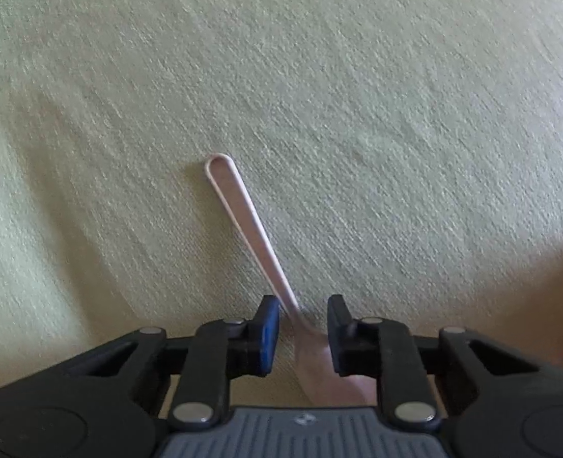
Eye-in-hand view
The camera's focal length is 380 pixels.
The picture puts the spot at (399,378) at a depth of 7.3 centimetres.
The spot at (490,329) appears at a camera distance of 17.0 centimetres.
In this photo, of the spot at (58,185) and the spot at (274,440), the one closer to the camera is the spot at (274,440).
